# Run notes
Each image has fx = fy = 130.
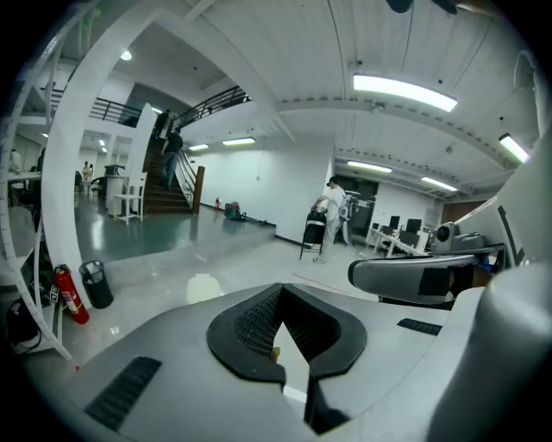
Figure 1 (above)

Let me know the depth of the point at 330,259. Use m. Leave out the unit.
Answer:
2.6
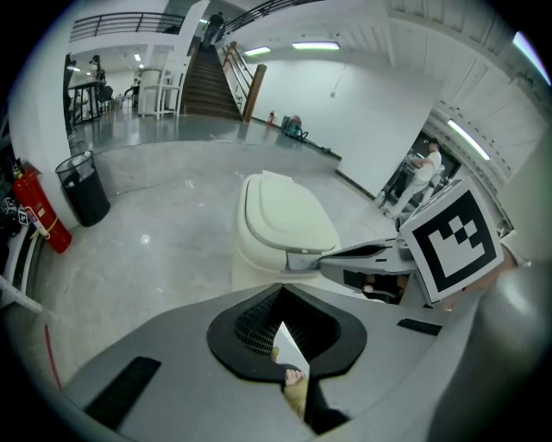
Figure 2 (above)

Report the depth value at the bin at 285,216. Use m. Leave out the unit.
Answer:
0.2
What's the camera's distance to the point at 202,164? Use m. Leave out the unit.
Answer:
0.8
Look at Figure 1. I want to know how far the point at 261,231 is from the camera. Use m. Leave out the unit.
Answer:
2.9
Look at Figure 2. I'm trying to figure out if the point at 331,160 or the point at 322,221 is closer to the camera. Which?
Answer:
point at 322,221
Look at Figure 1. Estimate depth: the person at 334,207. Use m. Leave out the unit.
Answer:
2.3
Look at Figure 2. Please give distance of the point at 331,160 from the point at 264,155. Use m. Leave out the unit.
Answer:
1.5
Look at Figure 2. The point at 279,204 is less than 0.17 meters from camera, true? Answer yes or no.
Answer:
no
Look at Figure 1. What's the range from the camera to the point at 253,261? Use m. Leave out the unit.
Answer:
2.0
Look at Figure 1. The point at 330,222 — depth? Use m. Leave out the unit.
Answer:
2.4
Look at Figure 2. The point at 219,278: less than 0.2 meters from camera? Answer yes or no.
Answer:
no
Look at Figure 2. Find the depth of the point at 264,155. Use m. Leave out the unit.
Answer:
1.2
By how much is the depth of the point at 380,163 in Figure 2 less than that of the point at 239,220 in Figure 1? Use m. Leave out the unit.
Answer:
1.5
